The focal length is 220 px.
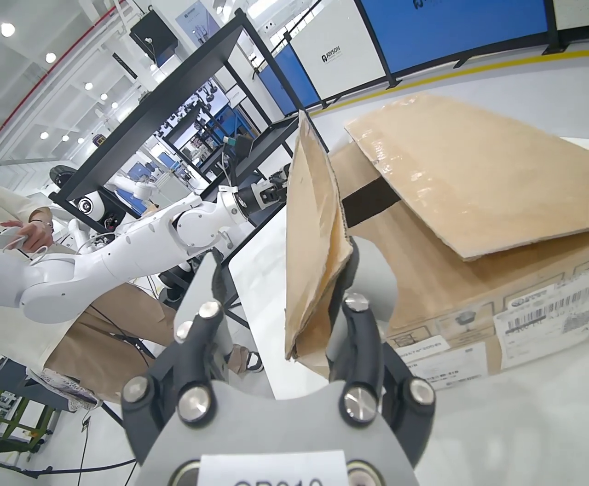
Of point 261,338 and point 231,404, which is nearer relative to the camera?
point 231,404

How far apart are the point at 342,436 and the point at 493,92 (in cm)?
217.4

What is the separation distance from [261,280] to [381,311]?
472 millimetres

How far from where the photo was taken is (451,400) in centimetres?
21.4

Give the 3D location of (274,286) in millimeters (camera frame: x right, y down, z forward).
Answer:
(-27, 91, 502)

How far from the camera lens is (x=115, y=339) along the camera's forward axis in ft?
2.38

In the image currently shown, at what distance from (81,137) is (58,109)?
23.78 inches

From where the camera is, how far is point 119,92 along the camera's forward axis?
399.3 centimetres

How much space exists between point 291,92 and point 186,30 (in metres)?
3.04

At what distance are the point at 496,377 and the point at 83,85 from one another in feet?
20.38

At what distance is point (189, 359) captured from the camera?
0.231 feet

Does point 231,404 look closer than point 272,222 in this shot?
Yes

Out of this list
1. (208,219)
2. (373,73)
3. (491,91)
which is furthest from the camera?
(373,73)

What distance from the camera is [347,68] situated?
2531 millimetres

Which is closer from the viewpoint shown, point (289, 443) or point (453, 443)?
point (289, 443)

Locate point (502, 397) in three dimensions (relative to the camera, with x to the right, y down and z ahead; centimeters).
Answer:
(20.5, 14.0, 19.0)

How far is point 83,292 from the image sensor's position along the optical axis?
430mm

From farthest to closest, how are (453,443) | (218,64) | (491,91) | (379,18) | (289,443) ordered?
(379,18) > (491,91) > (218,64) > (453,443) > (289,443)

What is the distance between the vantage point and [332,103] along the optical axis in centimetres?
324.1

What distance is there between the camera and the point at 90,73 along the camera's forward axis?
3.70 metres

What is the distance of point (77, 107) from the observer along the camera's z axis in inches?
153.55

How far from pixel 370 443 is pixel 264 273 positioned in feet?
1.68

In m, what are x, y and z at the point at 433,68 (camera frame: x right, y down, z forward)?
(1.493, -1.804, 2.014)
